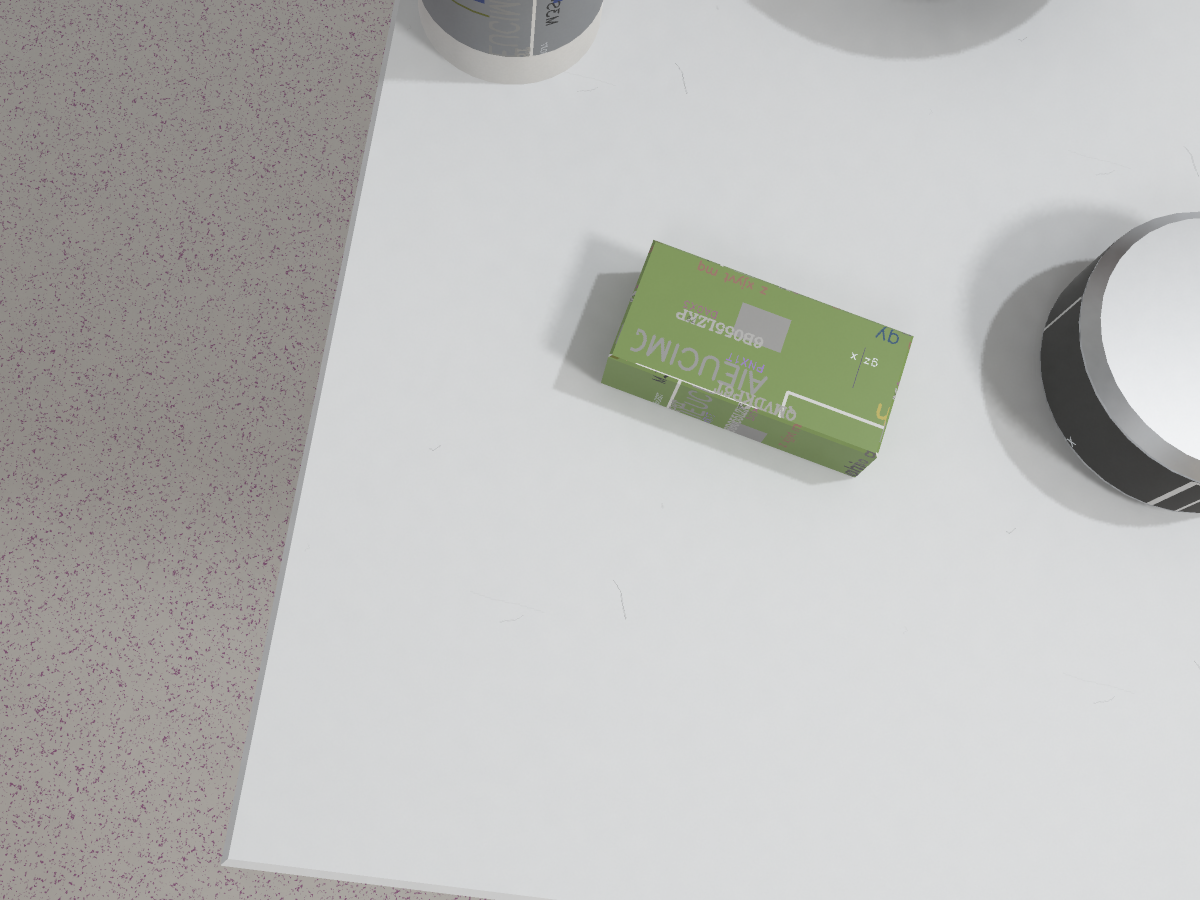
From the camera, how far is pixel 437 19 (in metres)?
0.377

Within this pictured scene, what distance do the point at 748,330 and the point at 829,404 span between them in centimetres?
3.1

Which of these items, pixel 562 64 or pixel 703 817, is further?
pixel 562 64

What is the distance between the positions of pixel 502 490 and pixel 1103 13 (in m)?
0.264

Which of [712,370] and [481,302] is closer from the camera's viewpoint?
[712,370]

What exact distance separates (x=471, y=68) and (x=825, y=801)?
0.797 feet

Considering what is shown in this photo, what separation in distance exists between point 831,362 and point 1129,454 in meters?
0.087

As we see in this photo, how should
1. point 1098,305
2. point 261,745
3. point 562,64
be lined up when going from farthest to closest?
point 562,64, point 1098,305, point 261,745

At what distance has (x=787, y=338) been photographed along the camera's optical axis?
0.352 metres

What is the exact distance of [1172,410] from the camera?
34.3 centimetres

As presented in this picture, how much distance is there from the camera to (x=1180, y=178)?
16.00 inches

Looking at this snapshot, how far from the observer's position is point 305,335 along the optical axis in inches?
52.26

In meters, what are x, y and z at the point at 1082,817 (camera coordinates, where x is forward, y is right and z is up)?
(0.344, 0.133, -0.102)

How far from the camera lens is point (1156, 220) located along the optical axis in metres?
0.364

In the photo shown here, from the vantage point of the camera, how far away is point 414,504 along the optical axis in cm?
35.1

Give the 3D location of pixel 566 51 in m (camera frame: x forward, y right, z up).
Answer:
(0.386, -0.010, 0.124)

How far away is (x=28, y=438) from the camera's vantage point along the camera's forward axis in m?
1.268
